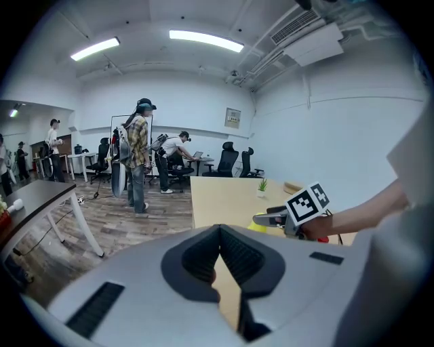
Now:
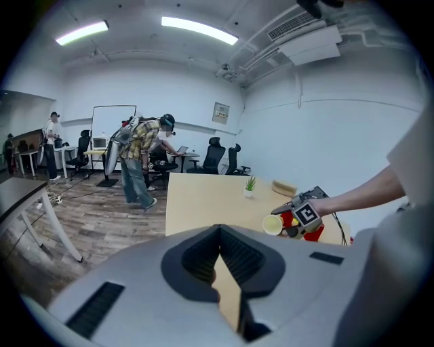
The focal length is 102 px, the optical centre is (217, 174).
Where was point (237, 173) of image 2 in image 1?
[251, 175]
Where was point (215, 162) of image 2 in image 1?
[229, 166]
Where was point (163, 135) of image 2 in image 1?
[180, 142]
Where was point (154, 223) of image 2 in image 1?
[173, 222]
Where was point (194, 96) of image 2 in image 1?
[207, 103]
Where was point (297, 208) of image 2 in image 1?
moved
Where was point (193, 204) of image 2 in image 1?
[214, 202]
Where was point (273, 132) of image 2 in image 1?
[285, 134]
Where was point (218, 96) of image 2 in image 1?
[229, 102]
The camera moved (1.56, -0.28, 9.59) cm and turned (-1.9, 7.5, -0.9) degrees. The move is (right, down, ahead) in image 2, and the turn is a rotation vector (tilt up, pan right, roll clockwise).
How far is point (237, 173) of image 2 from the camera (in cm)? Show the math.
Same point in image 1: (251, 175)
Lens distortion: small
Corrected for the turn = (251, 175) rotated by (1.9, -7.5, 0.9) degrees = (237, 172)
Shift in y = 172 - 173 = -1 px, too small to triangulate
Depth by eye: about 230.6 cm
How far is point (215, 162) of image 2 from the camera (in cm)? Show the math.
Same point in image 1: (229, 166)
Lens distortion: small
Corrected for the turn = (229, 166) rotated by (1.9, -7.5, 0.9) degrees = (216, 163)
Shift in x = 216 - 215 = 1 px, too small to triangulate
Depth by eye: about 206.2 cm
